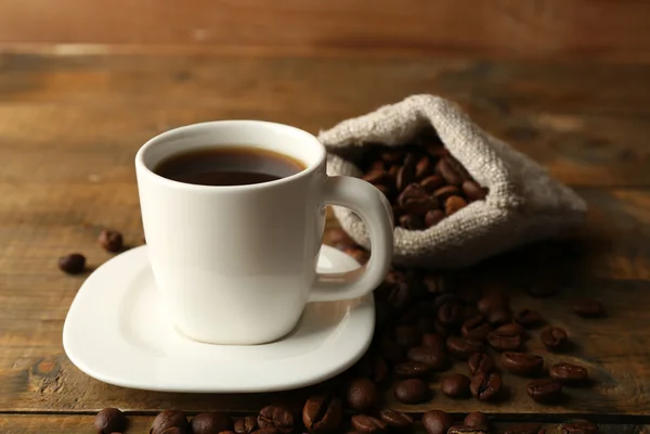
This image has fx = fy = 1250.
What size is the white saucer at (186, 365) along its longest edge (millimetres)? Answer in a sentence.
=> Measured end to end, the white saucer at (186, 365) is approximately 95 mm.
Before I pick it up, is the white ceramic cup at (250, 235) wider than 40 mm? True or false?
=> True
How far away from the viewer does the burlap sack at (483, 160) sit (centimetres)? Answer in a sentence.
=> The depth of the burlap sack at (483, 160) is 44.5 cm.
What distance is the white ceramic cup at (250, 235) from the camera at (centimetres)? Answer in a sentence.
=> The distance between the lens and the white ceramic cup at (250, 235) is 37.8 cm.
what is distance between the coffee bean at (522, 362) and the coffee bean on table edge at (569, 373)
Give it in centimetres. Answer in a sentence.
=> Going straight from the coffee bean at (522, 362) to the coffee bean on table edge at (569, 373) covers 1.5 cm.
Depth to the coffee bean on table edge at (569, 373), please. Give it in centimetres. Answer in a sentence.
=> Along the camera's viewing axis, the coffee bean on table edge at (569, 373) is 39.9 cm out.
